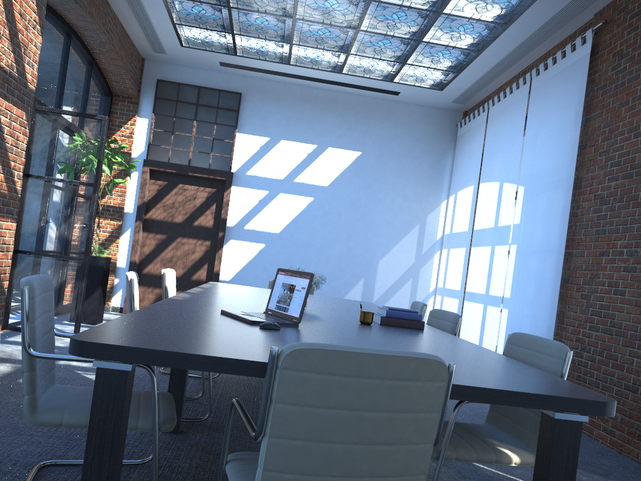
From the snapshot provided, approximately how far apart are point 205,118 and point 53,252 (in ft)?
11.9

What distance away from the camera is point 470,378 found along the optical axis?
193cm

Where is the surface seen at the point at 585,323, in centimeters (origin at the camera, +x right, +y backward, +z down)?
(239, -499, 55)

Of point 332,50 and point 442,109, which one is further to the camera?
point 442,109

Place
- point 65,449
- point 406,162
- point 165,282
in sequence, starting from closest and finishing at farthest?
point 65,449 < point 165,282 < point 406,162

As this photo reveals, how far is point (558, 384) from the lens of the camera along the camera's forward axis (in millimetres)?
2058

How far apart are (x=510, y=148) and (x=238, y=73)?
4.40 meters

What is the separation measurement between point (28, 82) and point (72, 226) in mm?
1691

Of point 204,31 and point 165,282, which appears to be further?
point 204,31

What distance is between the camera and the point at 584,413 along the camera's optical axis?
1823 millimetres

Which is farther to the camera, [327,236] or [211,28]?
[327,236]

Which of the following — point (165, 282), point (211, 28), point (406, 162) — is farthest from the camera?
point (406, 162)

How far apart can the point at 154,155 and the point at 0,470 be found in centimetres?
677

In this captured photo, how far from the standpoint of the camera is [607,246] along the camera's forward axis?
4.82 metres

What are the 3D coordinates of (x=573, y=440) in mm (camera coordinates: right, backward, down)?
(870, -1910, 612)

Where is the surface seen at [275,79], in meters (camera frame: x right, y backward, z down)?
(-0.72, -8.86, -2.92)

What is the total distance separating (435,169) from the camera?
362 inches

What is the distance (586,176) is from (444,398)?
4445 millimetres

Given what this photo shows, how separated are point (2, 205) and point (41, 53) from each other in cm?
236

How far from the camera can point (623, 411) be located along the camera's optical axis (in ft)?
14.2

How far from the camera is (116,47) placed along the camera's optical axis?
731cm

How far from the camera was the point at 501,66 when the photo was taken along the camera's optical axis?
7.12 m

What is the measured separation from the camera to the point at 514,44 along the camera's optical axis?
21.2ft
